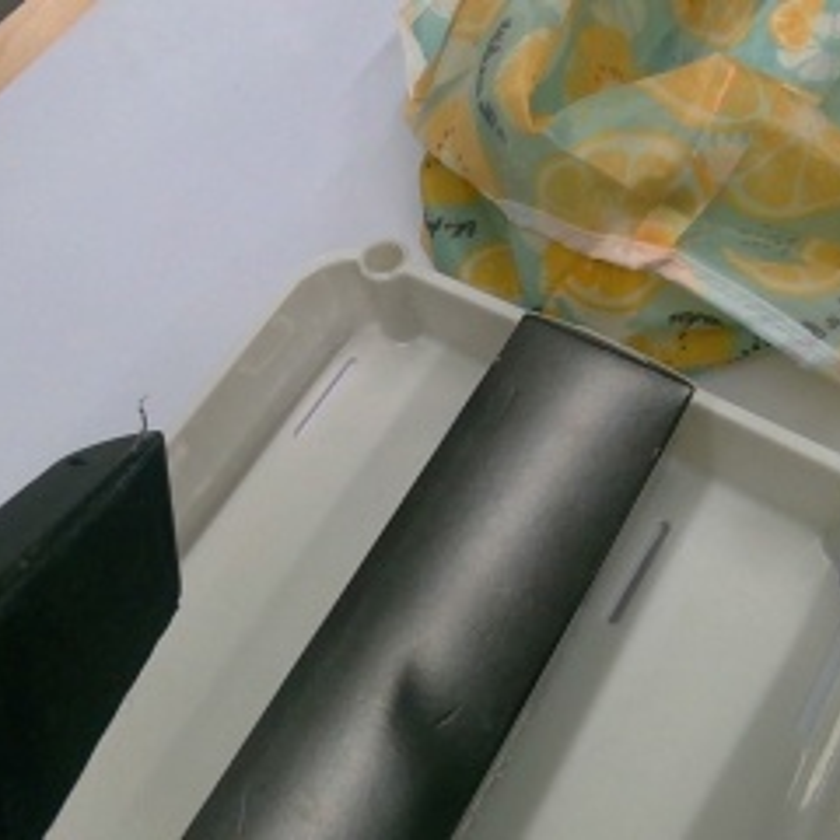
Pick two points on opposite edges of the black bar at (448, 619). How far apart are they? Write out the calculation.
Real span ≈ 4.6 cm
Opposite edges: (364, 564), (537, 677)
Apparent span = √((537 - 364)² + (677 - 564)²) = 207 px
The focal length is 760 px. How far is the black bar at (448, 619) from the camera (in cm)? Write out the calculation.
Depth = focal length × real span / apparent span = 760 × 4.6 / 207 = 16.9 cm
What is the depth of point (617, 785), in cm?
19.9
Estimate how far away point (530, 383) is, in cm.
19.2
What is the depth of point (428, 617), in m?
0.17
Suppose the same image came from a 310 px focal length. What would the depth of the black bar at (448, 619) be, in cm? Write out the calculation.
Depth = focal length × real span / apparent span = 310 × 4.6 / 207 = 6.9 cm
